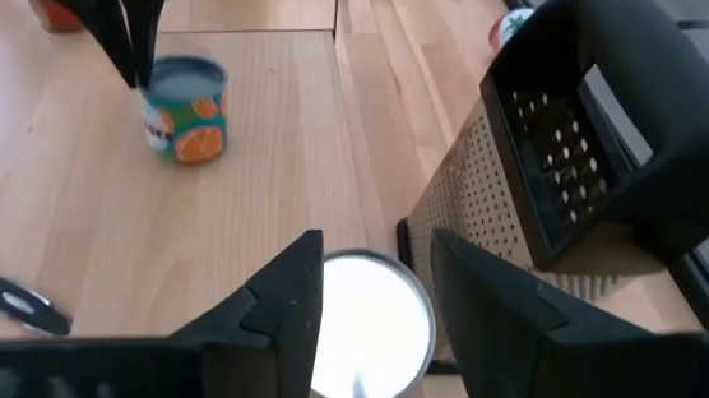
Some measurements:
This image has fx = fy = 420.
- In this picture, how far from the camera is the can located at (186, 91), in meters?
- 0.297 meters
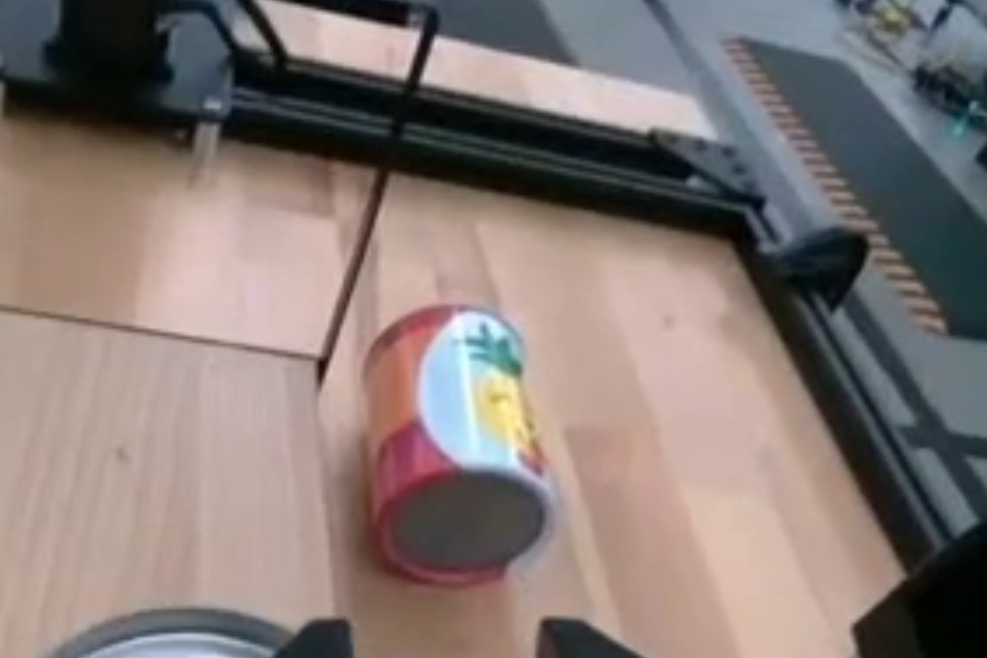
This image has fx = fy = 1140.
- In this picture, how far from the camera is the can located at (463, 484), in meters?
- 0.377 meters
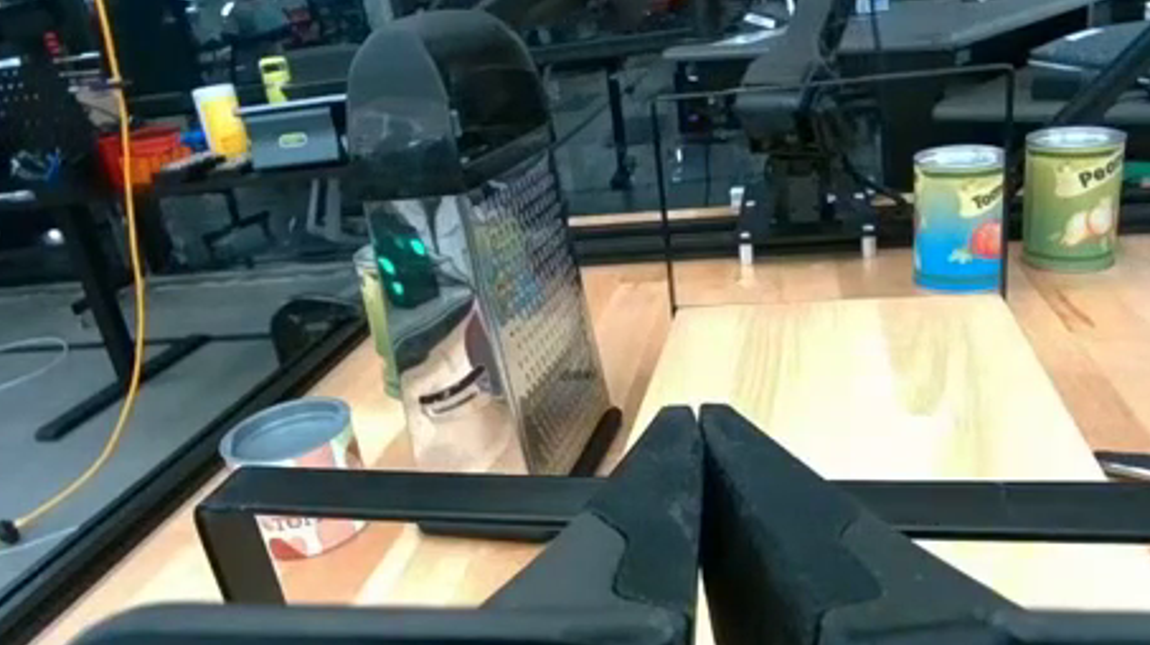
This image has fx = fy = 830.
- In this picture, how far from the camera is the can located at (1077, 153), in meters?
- 0.599 meters
